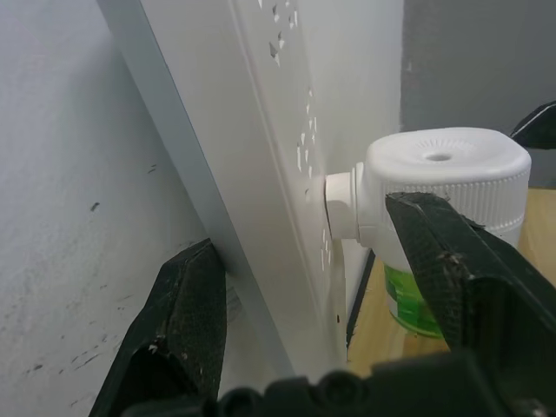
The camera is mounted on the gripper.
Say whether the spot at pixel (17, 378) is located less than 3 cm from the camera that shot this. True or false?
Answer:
false
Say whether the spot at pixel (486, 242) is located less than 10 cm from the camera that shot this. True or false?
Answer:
true
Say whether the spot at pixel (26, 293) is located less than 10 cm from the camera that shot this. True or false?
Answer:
true
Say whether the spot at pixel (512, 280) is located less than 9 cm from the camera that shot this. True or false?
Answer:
true
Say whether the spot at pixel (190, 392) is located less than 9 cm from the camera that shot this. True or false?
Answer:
true
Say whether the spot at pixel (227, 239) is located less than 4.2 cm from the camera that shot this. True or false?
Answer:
false
